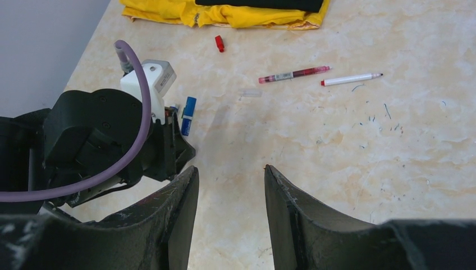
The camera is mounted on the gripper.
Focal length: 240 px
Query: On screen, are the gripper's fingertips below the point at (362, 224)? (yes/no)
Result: no
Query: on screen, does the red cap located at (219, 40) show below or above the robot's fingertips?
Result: above
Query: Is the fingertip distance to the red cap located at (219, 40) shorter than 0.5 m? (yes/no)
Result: yes
